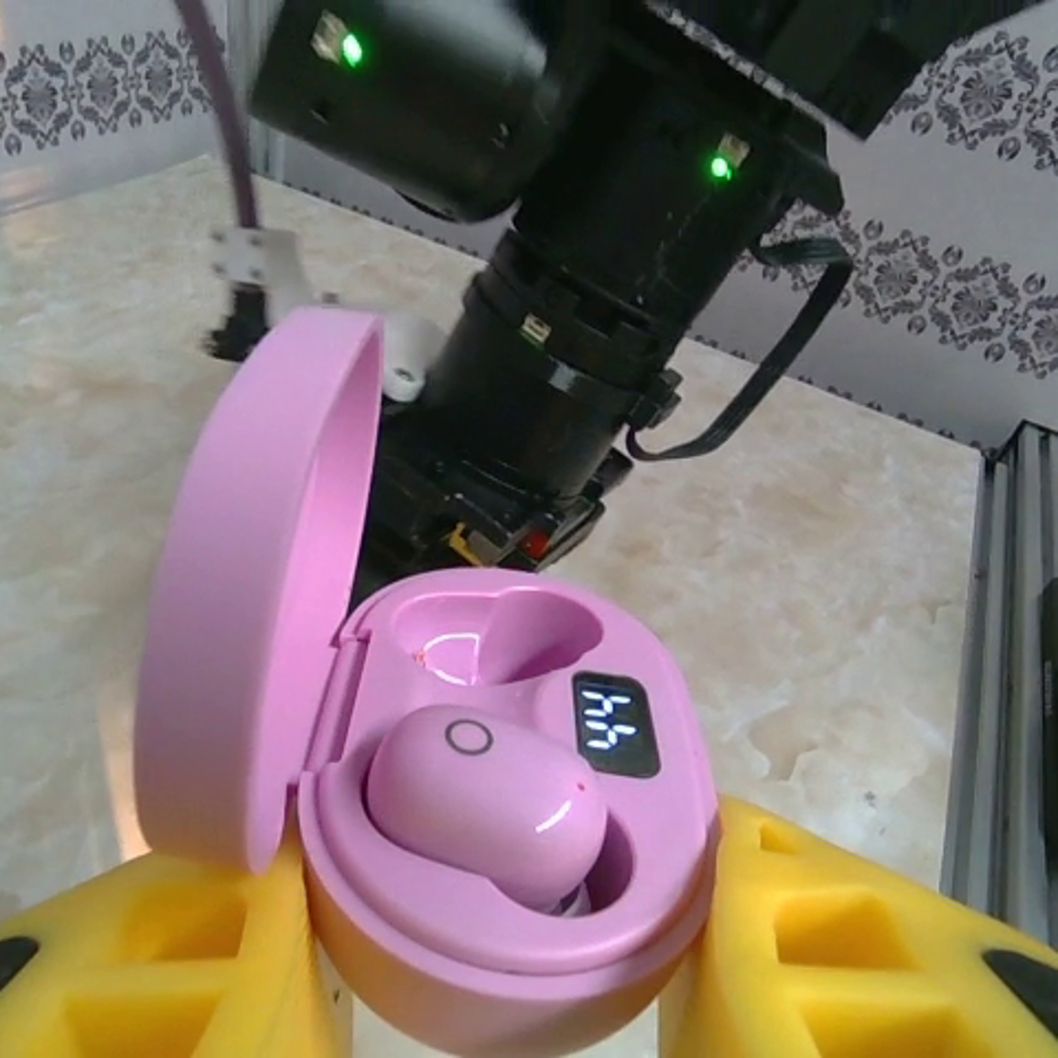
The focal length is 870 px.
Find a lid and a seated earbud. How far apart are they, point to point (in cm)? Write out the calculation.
Lid: at (254, 578), depth ≈ 5.8 cm
Seated earbud: at (474, 792), depth ≈ 7.2 cm
Offset in the image plane ≈ 2.3 cm
Depth offset = 7.2 - 5.8 = 1.4 cm
Distance = sqrt(offset in the image plane^2 + depth offset^2) = sqrt(2.3^2 + 1.4^2) = 2.7 cm
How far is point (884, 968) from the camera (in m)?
0.066
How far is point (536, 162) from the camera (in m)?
0.194
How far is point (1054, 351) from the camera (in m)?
0.633
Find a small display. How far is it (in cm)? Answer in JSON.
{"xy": [611, 704], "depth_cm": 9.2}
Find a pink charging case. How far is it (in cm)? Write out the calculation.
Location: (508, 979)
Edge pixels: (181, 487), (640, 1011)
Apparent size = sqrt((640 - 181)^2 + (1011 - 487)^2) = 697 px
True size ≈ 5.4 cm
Depth = focal length * true size / apparent size = 870 * 5.4 / 697 = 6.7 cm
